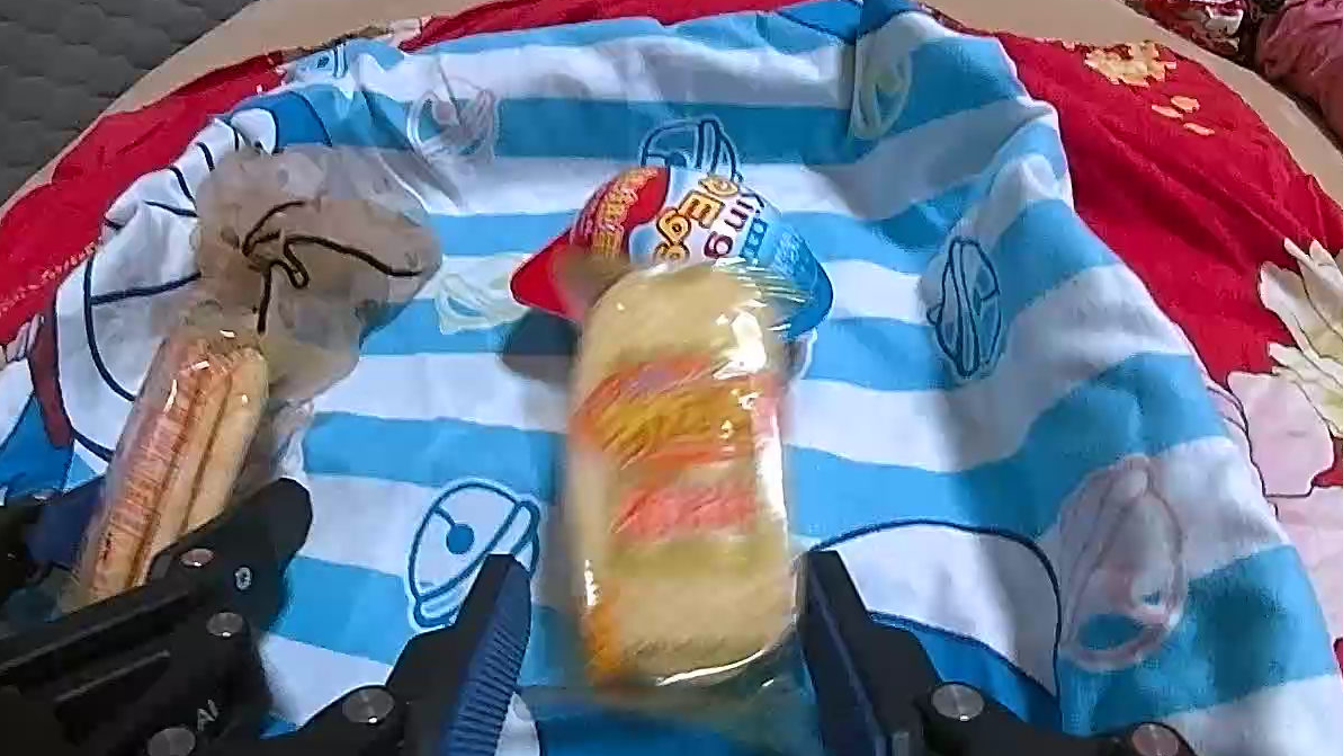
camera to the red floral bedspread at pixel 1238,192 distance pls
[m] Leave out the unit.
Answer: 0.197
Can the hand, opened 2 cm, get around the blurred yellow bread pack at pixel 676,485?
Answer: no
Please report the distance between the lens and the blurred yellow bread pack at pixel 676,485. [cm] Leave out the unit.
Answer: 11.8
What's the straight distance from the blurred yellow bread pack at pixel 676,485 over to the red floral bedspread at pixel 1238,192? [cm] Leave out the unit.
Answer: 25.8
